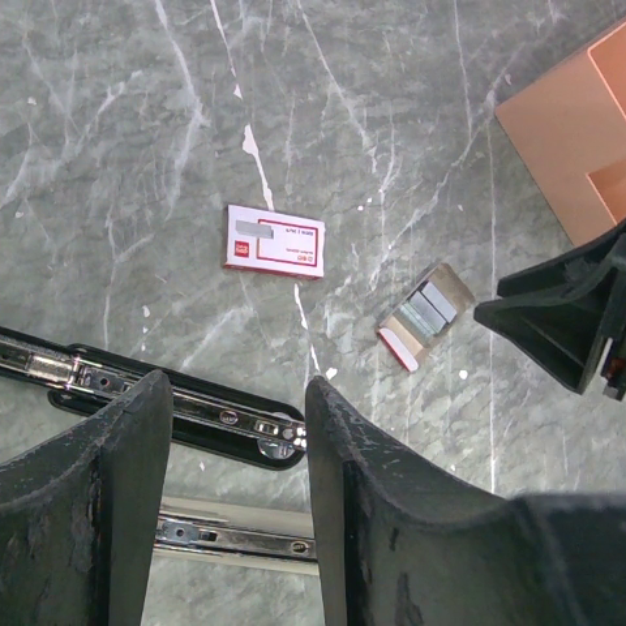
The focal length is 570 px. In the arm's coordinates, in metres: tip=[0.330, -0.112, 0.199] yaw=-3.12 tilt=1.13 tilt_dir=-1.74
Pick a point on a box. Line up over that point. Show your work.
Box: at (275, 241)
Where the gripper would land: (124, 407)
Offset right in the picture: about 0.087 m
Offset up in the picture: about 0.107 m
Picture right, in the arm's axes = (cos(yaw), sin(yaw)) = (cos(-3.12), sin(-3.12)) = (-1.000, -0.022)
Picture up, in the arm's axes = (-sin(yaw), cos(yaw)) = (0.022, -1.000)
Move = offset right * picture right + offset up * picture up = 0.087 * (-1.000, -0.022) + 0.107 * (0.022, -1.000) = (-0.085, -0.109) m
New position = tip + move = (0.330, -0.112) + (-0.085, -0.109) = (0.245, -0.221) m
Length of the move = sqrt((-0.085)^2 + (-0.109)^2) = 0.138 m
Already lined up (within 0.02 m)? 0.138 >= 0.02, so no
